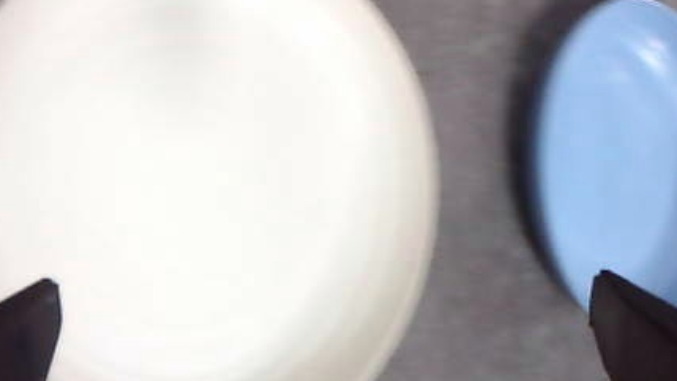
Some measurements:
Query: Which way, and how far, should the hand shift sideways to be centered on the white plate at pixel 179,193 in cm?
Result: 6.0 centimeters to the left.
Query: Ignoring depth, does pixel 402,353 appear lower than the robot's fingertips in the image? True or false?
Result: True.
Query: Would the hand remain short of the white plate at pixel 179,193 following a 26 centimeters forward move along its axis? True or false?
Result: False.
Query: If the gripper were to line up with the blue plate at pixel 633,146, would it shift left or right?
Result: Hmm, right.
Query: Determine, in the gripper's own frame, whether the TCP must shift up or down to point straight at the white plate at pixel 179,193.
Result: It's down.
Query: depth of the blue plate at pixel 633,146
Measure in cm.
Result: The depth is 44.6 centimeters.
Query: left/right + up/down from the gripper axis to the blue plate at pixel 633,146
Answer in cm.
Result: The gripper should go 18.8 centimeters to the right and 9.9 centimeters down.
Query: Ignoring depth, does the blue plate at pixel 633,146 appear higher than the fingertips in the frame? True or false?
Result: True.
